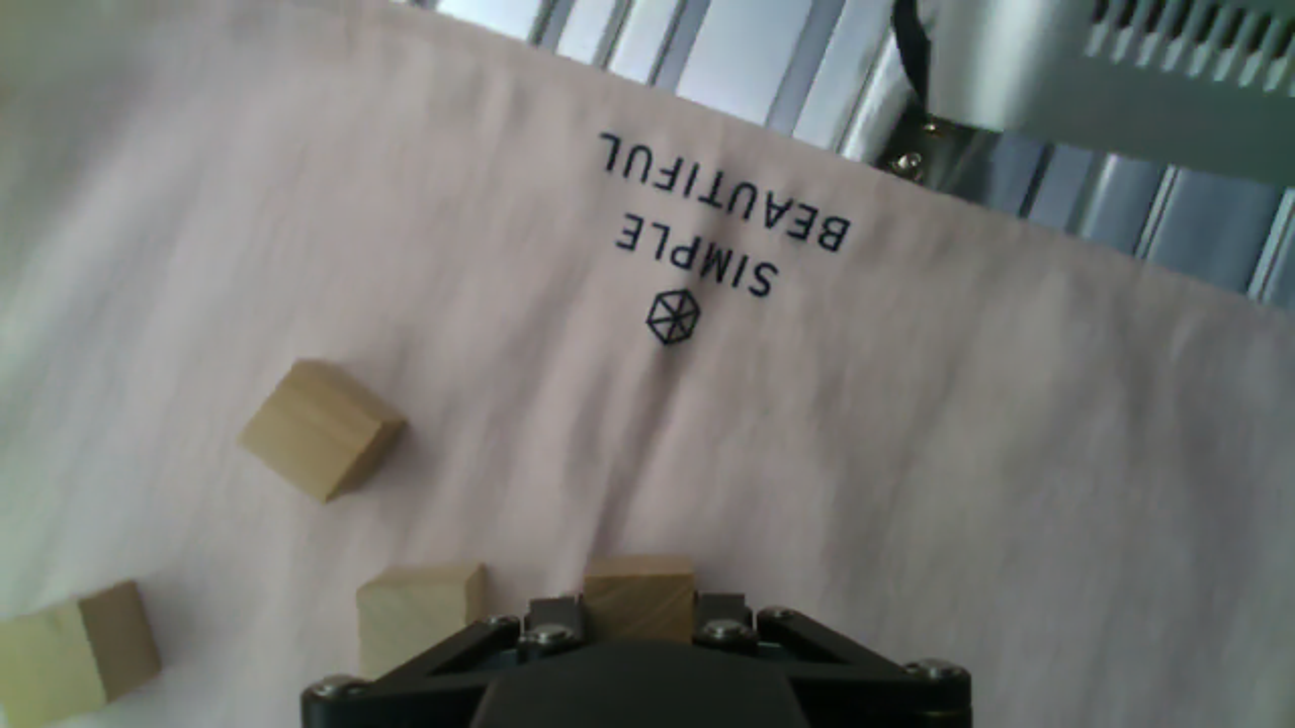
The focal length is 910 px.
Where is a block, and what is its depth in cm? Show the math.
Position in the image: (320, 431)
Opposite edges: (288, 478), (359, 383)
Span in pixels = √((359 - 288)² + (478 - 383)²) = 119 px
Actual span ≈ 3.4 cm
Depth = focal length · actual span / span in pixels = 910 · 3.4 / 119 = 26.0 cm
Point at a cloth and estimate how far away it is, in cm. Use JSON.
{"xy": [952, 447], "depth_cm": 28.8}
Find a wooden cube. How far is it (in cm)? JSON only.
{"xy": [419, 603], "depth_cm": 25.7}
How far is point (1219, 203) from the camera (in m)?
0.29
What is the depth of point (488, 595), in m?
0.28
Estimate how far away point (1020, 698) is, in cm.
28.6
